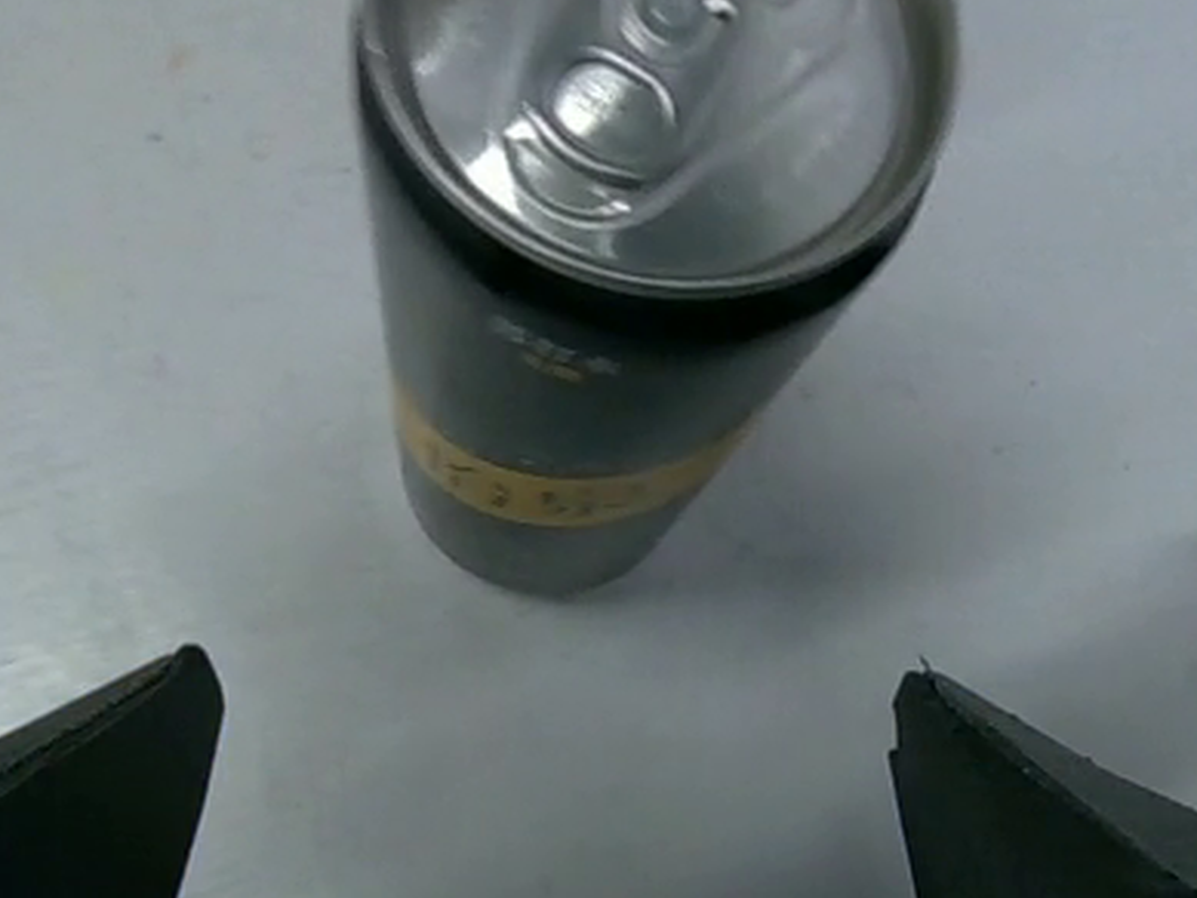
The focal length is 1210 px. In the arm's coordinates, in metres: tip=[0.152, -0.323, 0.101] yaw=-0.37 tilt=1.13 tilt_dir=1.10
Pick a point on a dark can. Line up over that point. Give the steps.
Dark can: pixel (660, 26)
Spot straight below the gripper: (474, 746)
Offset right in the image ≈ 0.000 m
Offset up in the image ≈ 0.055 m
Image right, in the arm's axes = (cos(yaw), sin(yaw)) = (cos(-0.37), sin(-0.37)) = (0.932, -0.362)
Image up, in the arm's axes = (-sin(yaw), cos(yaw)) = (0.362, 0.932)
Move = offset right · image right + offset up · image up = 0.000 · (0.932, -0.362) + 0.055 · (0.362, 0.932) = (0.020, 0.051) m
New position = tip + move = (0.152, -0.323) + (0.020, 0.051) = (0.172, -0.272) m
Distance to move = √(0.020² + 0.051²) = 0.055 m
Lined up to begin with (within 0.02 m)? 0.055 ≥ 0.02, so no
